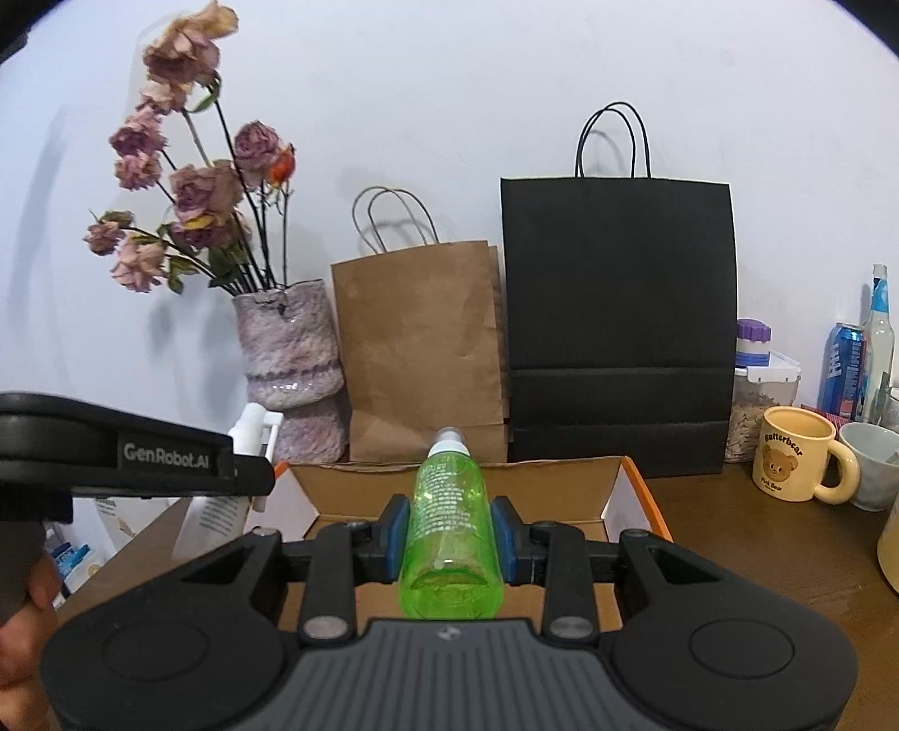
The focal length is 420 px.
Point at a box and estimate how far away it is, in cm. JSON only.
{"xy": [613, 482], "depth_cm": 35.3}
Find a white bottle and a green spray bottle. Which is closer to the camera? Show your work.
White bottle: at (253, 425), depth ≈ 20.5 cm
Green spray bottle: at (449, 505), depth ≈ 12.4 cm
Depths: 12.4 < 20.5
Closer to the camera: green spray bottle
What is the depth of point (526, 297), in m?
0.41
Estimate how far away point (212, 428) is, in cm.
67.9
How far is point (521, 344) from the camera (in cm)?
42.2
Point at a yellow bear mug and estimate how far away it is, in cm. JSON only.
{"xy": [798, 460], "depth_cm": 31.7}
